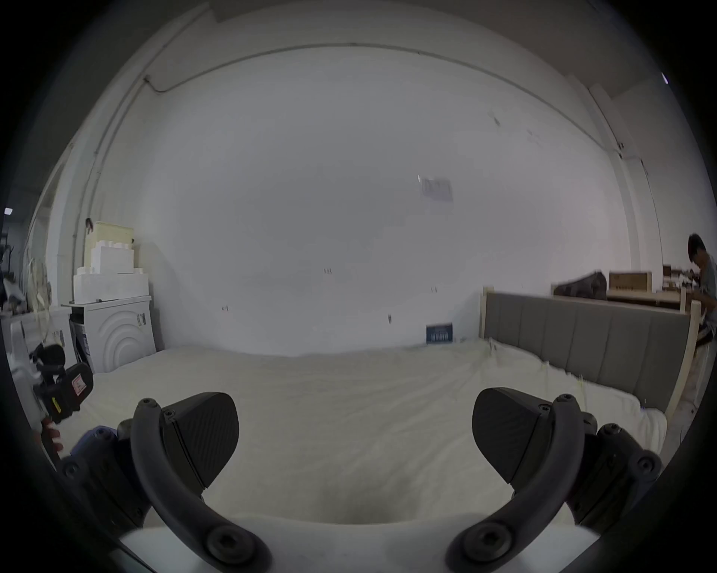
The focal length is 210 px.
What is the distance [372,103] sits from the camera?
3.686 feet

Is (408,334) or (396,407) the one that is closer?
(396,407)

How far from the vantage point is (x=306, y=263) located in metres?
1.135

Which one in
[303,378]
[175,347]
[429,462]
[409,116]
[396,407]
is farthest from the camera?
[409,116]

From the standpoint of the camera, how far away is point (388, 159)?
114.7 centimetres

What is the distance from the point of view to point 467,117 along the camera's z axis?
117.2 cm

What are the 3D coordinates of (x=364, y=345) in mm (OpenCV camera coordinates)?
(35, 331, 1173)

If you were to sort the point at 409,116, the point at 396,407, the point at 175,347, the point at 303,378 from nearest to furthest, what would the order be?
1. the point at 396,407
2. the point at 303,378
3. the point at 175,347
4. the point at 409,116

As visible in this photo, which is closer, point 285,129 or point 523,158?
point 285,129

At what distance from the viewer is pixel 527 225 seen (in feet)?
4.033

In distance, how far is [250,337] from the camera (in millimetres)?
1126

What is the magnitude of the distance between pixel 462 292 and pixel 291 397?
1095 millimetres

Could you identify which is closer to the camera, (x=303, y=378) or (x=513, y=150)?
(x=303, y=378)

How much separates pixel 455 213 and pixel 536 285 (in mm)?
881

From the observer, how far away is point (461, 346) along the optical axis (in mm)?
1027

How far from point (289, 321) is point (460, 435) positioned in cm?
99.1

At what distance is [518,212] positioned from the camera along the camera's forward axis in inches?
48.07

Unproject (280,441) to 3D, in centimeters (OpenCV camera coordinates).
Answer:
(-19.6, 38.8, 42.0)

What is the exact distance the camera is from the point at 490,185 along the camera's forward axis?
119.9cm

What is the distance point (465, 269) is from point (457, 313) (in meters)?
0.273

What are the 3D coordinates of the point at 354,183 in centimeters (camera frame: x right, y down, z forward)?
(-2.5, -59.9, 113.8)

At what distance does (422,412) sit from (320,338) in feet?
2.424

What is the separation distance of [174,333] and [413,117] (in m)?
2.241
